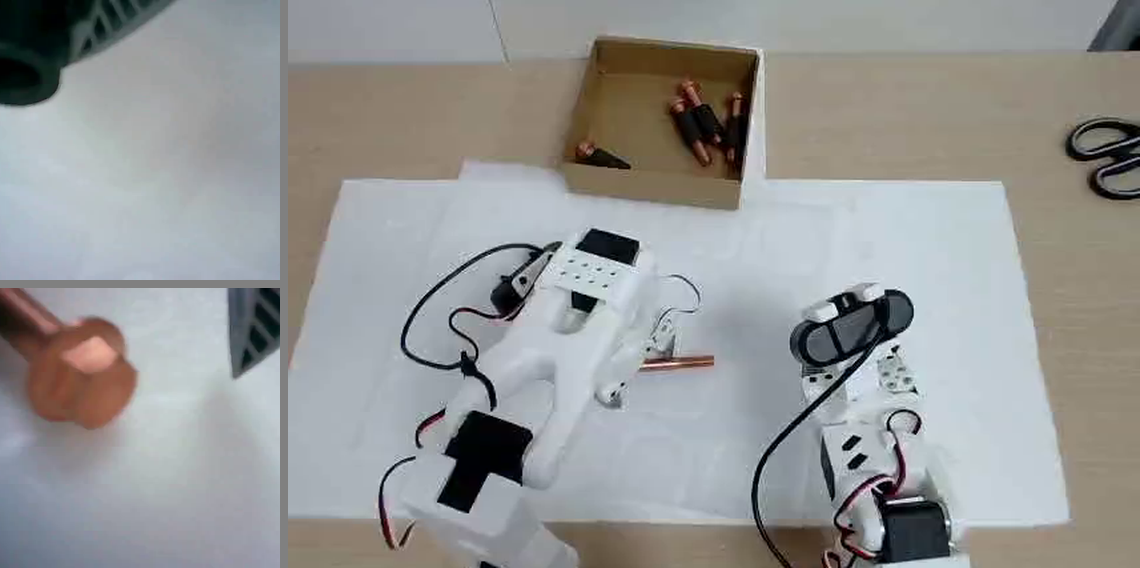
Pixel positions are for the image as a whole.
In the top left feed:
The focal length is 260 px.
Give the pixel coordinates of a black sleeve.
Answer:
(7, 73)

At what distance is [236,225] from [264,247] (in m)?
0.023

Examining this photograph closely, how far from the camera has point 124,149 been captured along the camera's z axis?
21.7cm

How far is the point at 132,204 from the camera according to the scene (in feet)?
0.637

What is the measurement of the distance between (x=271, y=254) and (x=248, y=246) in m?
0.017

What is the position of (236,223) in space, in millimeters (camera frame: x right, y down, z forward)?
(70, 61, 199)

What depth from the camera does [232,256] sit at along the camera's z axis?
18.6 centimetres

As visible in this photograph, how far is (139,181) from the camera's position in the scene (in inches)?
8.05

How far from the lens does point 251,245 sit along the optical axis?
0.630 feet

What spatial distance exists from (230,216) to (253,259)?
0.101ft

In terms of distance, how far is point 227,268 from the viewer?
0.181 meters

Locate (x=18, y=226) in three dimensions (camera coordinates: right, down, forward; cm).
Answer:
(-7.9, 5.6, 17.1)

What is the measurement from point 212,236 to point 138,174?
69mm

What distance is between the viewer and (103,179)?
0.197 metres

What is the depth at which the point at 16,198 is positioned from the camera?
0.593ft
